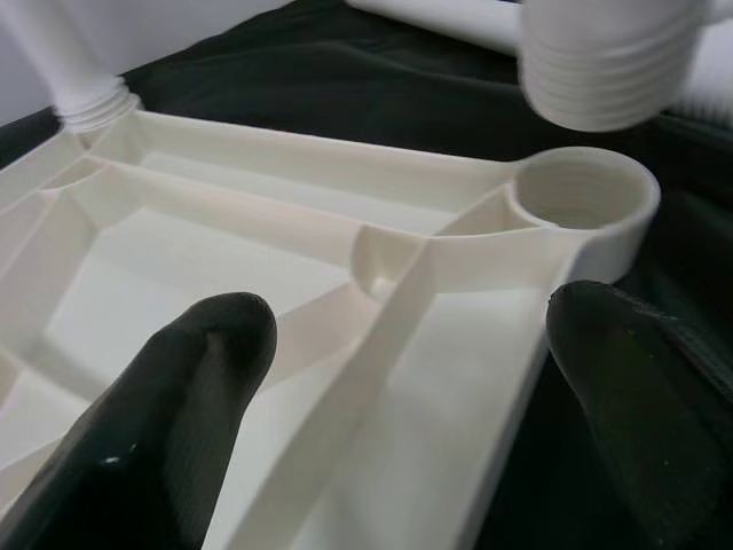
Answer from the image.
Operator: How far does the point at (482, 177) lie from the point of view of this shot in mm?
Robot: Looks like 197 millimeters.
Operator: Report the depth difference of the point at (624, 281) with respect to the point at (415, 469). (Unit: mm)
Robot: By about 43 millimeters.
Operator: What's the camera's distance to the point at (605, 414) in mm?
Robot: 82 millimeters from the camera.
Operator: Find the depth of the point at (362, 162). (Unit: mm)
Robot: That's 234 millimeters.
